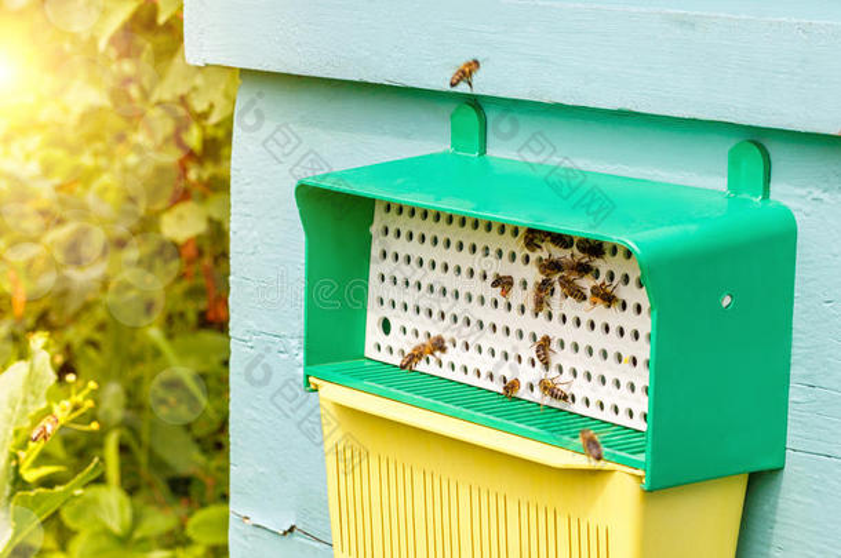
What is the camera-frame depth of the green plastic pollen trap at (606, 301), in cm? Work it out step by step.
Opposite edges: (303, 295), (793, 295)
Physical size across the line of sight ≈ 17.8 cm
Size in pixels = 793 - 303 = 490 px
Focal length ≈ 2720 px
Depth = focal length · physical size / size in pixels = 2720 · 17.8 / 490 = 98.8 cm
